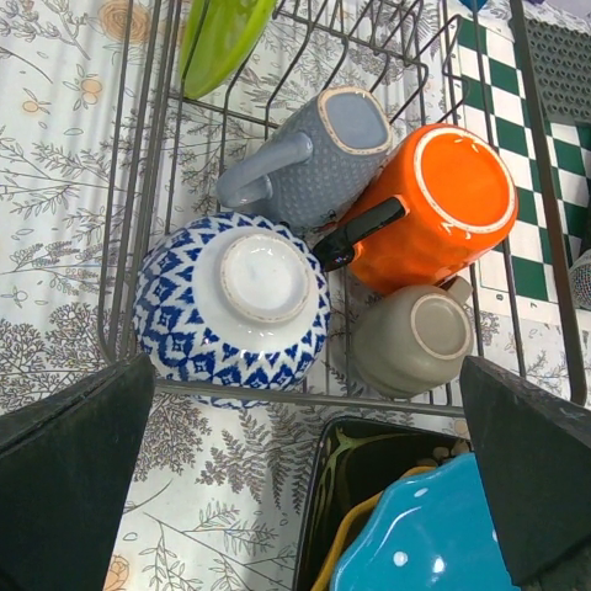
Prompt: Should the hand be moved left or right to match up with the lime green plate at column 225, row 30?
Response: left

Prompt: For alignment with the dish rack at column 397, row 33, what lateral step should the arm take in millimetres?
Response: 83 to the right

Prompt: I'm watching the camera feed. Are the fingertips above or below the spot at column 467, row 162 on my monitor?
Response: Below.

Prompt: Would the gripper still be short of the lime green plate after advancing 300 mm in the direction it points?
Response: No.

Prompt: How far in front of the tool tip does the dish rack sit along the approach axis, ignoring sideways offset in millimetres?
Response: 428

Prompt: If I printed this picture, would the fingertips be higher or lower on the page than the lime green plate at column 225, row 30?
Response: Lower.

